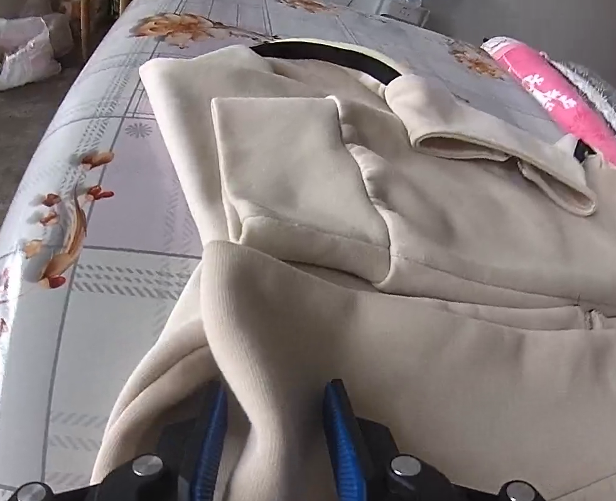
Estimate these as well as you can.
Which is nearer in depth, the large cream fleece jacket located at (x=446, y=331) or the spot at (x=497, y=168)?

The large cream fleece jacket located at (x=446, y=331) is nearer the lens.

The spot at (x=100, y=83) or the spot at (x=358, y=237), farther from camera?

The spot at (x=100, y=83).

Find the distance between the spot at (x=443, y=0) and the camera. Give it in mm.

Roughly 1599 mm.

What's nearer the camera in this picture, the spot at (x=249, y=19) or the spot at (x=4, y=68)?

The spot at (x=249, y=19) is nearer the lens.

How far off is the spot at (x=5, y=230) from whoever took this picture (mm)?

About 144 mm.

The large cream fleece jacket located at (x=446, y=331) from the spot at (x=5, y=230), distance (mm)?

It comes to 203 mm.

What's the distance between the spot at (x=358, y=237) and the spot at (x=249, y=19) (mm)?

Around 335 mm.

